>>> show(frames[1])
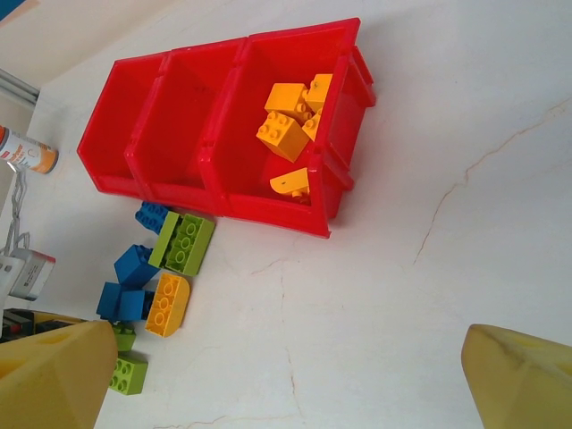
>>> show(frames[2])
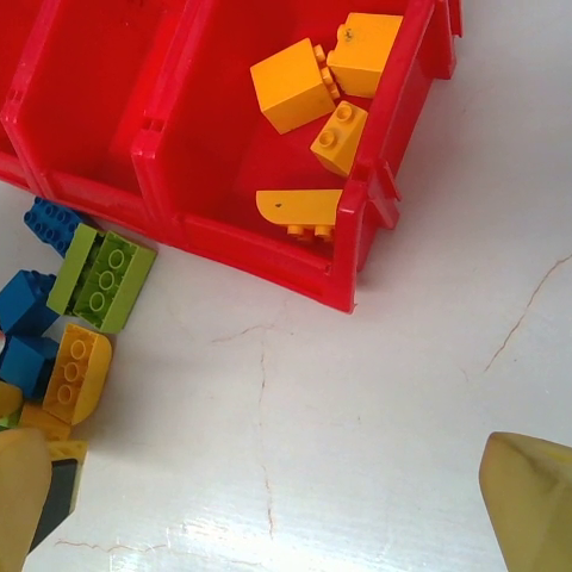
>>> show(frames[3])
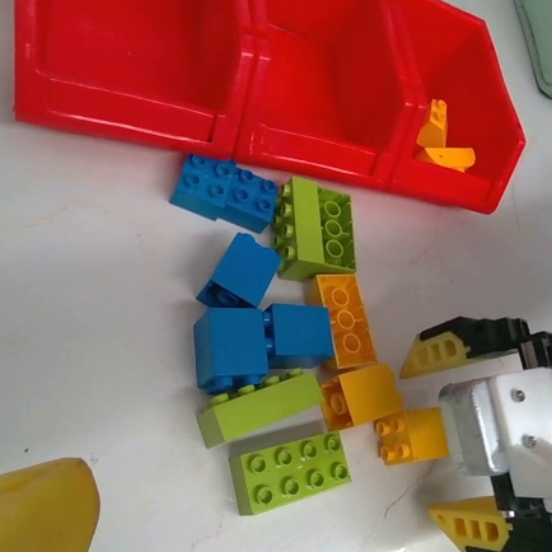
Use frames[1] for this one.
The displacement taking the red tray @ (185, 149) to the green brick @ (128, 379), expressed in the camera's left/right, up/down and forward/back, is 0.04 m left, 0.26 m down and 0.08 m back.
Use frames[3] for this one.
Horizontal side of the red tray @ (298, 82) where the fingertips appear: right
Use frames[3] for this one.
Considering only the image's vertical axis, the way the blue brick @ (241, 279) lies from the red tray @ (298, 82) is down.
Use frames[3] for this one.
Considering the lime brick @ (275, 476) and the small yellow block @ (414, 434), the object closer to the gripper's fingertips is the lime brick.
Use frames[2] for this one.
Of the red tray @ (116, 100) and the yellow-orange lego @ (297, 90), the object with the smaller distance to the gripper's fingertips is the yellow-orange lego.
